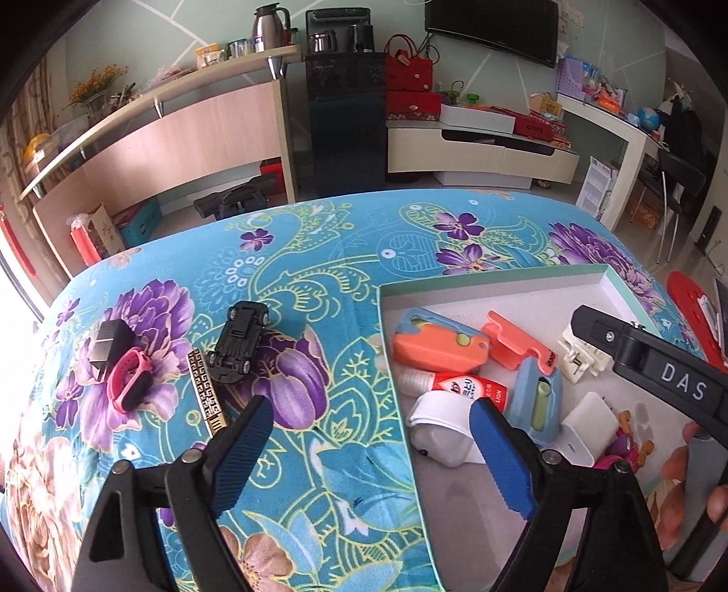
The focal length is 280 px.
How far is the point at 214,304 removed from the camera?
0.25 m

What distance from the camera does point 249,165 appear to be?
1.23 meters

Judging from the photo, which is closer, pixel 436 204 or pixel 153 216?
pixel 436 204

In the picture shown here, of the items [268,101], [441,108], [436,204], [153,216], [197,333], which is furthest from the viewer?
[153,216]

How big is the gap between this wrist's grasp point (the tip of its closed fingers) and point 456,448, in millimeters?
73

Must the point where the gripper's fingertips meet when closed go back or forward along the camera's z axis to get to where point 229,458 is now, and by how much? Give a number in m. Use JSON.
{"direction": "back", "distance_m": 0.061}

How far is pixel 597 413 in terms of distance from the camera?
0.14 metres

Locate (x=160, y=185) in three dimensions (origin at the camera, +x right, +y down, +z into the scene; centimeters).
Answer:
(-108.9, -70.9, 102.5)

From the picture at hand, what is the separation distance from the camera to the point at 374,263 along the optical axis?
0.28 meters

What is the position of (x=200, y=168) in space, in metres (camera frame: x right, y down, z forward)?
(-0.841, -0.760, 1.050)

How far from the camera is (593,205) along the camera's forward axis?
3.967 ft

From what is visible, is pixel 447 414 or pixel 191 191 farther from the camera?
pixel 191 191

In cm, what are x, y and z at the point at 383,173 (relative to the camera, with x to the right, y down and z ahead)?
(6.4, -68.2, 116.2)

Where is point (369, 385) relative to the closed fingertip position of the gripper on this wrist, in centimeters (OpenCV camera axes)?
(0.0, 1.2, 7.0)

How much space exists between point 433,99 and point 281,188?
910mm

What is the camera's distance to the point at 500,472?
0.08 m

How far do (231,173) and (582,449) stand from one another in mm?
1694

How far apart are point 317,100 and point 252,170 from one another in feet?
1.96

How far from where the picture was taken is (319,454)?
0.17 meters

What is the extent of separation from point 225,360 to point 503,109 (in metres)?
1.87

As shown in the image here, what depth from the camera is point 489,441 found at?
87 millimetres

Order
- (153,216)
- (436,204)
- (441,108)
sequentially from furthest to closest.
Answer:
(153,216) > (441,108) > (436,204)

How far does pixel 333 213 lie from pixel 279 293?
14.0 cm

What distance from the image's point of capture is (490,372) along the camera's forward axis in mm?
199

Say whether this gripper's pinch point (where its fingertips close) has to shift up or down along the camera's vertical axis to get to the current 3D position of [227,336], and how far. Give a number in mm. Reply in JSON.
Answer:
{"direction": "up", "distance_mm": 22}

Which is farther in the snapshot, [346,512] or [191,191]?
[191,191]

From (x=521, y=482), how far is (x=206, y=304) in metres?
0.29
